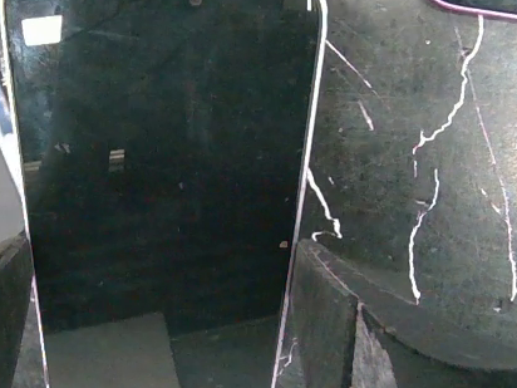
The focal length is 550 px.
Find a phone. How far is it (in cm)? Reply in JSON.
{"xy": [165, 53], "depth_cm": 12.6}
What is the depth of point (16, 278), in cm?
13.2
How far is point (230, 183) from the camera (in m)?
0.14
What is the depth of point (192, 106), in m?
0.13
